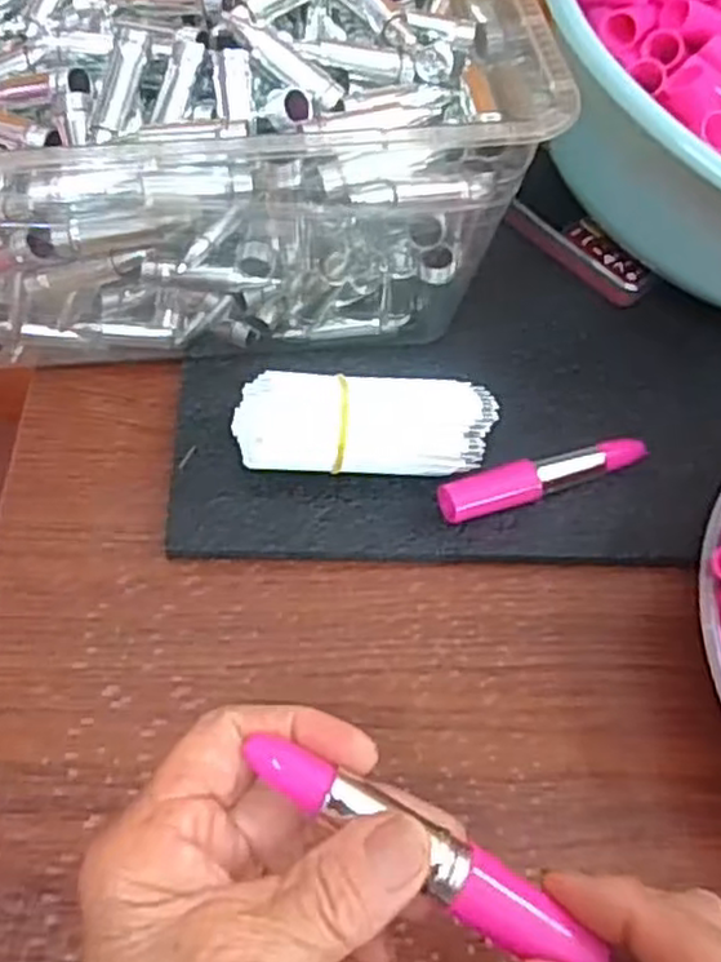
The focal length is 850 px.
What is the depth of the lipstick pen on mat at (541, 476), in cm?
38.2
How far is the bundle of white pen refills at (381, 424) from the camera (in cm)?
38.0
